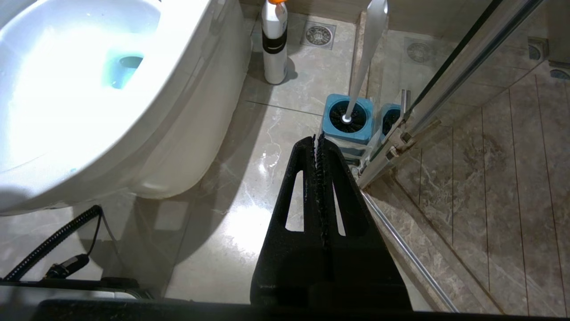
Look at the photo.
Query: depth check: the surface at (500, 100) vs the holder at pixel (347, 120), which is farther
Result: That's the surface at (500, 100).
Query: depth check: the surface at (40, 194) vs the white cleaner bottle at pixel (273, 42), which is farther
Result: That's the white cleaner bottle at pixel (273, 42).
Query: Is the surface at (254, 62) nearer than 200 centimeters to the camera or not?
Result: Yes
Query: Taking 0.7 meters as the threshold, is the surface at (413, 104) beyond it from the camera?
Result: No
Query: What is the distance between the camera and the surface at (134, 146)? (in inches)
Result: Around 14.0 inches.
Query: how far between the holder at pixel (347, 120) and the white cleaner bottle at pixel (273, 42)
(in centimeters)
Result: Roughly 26.1 centimeters.
